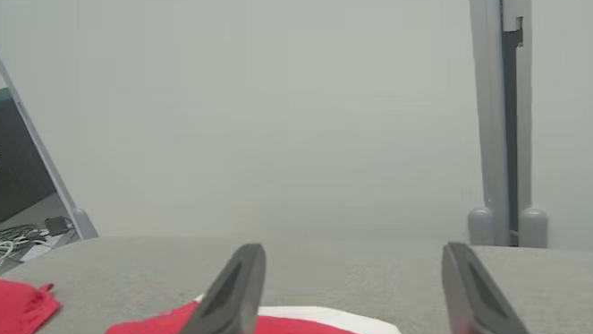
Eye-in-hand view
**Find the depth of the surface at (243, 291).
A. 8.7 cm
B. 13.3 cm**
A

**Depth to the surface at (350, 118), please.
A. 49.0 cm
B. 69.7 cm
C. 24.2 cm
D. 34.4 cm**
B

**Of the two, the surface at (151, 47) and the surface at (387, 319), which one is farther back?
A. the surface at (151, 47)
B. the surface at (387, 319)**
A

**Of the surface at (470, 24) and the surface at (293, 14), which sits deeper in the scene?
A. the surface at (293, 14)
B. the surface at (470, 24)**
A

**how far away is the surface at (387, 319) from the surface at (554, 35)
A. 42.8 cm
B. 65.8 cm
C. 101.4 cm**
A

**Kindly provide the distance between the surface at (470, 24) and the surface at (350, 118).
A. 22.0 cm
B. 37.8 cm
C. 12.9 cm
D. 64.7 cm**
A

